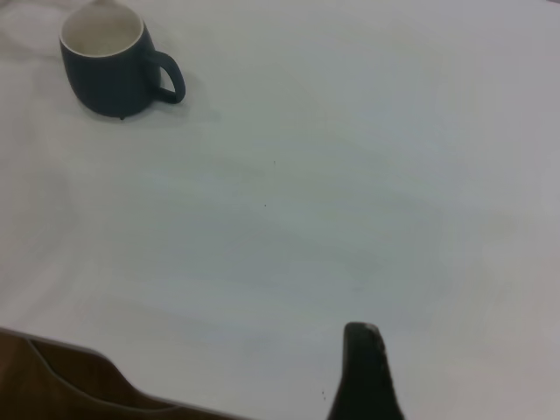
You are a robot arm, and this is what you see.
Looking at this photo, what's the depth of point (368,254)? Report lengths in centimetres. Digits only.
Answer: 50.7
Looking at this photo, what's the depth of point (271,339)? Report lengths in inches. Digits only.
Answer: 18.3
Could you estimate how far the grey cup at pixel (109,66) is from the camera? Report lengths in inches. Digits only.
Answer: 19.9
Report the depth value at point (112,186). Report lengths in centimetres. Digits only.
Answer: 53.8
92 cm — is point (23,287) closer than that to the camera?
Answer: Yep
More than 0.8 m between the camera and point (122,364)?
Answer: Nope
